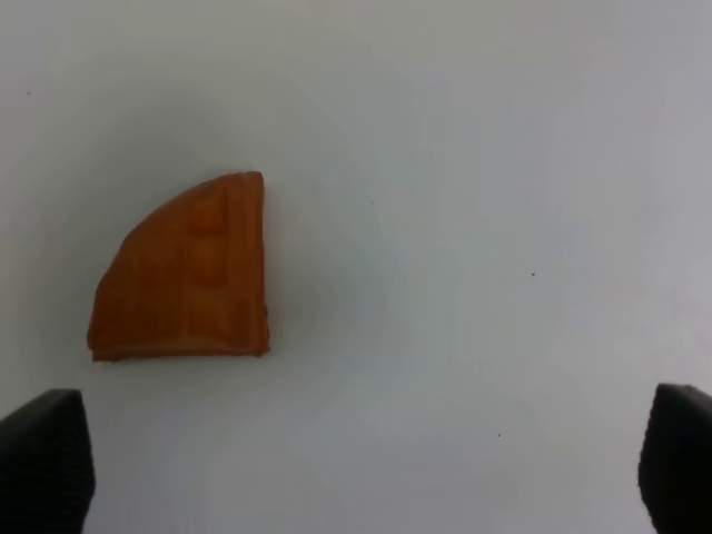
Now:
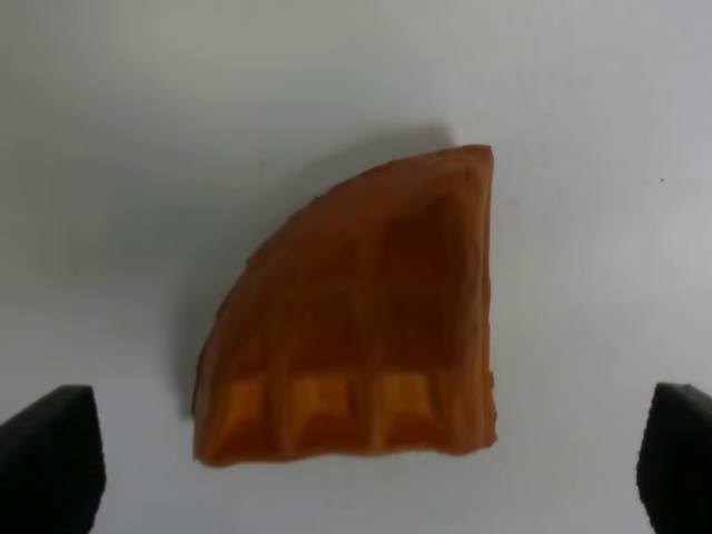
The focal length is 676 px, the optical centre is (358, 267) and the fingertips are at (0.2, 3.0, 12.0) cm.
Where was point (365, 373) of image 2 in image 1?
[180, 292]
